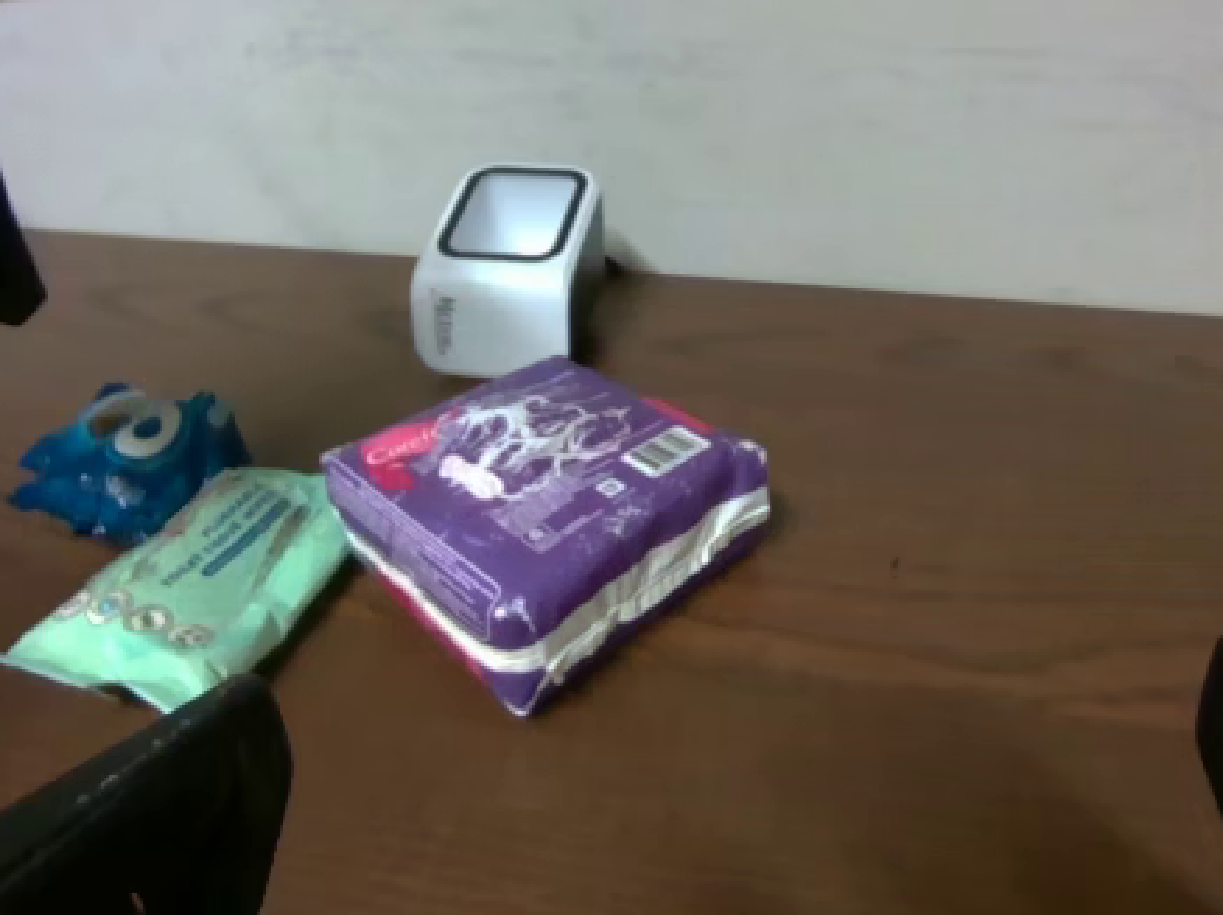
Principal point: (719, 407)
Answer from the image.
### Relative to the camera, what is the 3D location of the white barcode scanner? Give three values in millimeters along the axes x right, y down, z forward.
(-109, -65, 468)

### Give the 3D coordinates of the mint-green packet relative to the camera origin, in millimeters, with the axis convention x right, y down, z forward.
(-181, 68, 307)

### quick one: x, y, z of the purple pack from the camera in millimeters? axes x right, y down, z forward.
(-58, 31, 310)

